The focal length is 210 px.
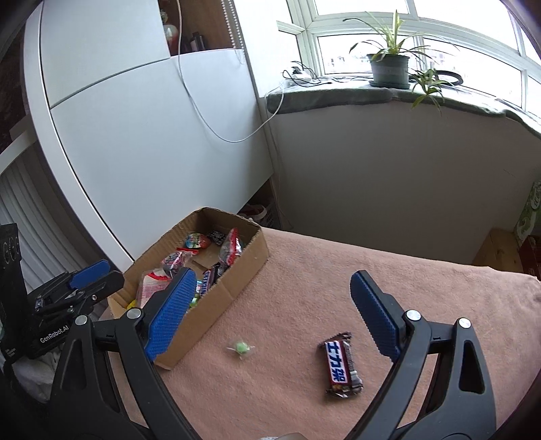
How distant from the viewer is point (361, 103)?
0.520m

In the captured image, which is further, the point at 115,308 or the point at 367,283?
the point at 115,308

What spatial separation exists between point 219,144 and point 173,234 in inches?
12.78

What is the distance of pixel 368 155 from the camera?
61.0 centimetres

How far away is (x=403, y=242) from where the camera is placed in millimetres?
726

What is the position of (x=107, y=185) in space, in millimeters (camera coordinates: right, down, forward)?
(-321, -56, 313)

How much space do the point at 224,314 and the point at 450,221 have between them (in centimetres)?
79.7

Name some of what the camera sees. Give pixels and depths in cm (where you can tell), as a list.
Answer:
- white cabinet (135, 135): 34.7 cm
- chocolate bar (342, 369): 16.7 cm
- hanging cable (232, 141)
- box (233, 281): 27.2 cm
- small green wrapped candy (241, 348): 21.8 cm
- potted plant (389, 64): 43.6 cm

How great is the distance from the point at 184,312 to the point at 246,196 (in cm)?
65.5

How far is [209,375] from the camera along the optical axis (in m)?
0.196

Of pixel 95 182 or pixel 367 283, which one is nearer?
pixel 367 283

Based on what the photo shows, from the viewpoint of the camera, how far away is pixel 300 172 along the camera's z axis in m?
0.793

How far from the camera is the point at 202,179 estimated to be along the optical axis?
0.544 m

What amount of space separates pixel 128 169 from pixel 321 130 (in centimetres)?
57.8

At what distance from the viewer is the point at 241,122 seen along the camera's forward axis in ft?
2.079

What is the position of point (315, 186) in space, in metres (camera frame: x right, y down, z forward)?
(0.171, -0.106, 0.797)

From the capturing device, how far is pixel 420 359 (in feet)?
0.137

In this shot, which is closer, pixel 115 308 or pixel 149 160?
pixel 115 308
